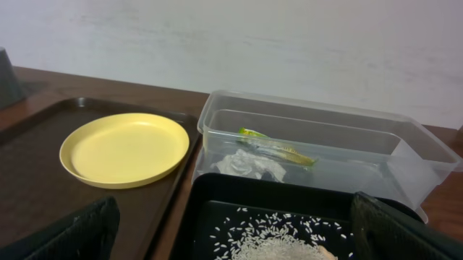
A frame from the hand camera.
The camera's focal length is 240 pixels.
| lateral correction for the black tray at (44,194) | left |
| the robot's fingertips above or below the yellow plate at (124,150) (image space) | below |
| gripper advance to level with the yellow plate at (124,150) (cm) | 25.4 |
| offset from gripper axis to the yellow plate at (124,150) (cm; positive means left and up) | (17.0, -11.6) |
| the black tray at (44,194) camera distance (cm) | 29.0 |
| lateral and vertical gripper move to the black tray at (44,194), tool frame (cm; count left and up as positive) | (23.2, -12.4) |
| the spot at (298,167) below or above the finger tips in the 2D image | above |
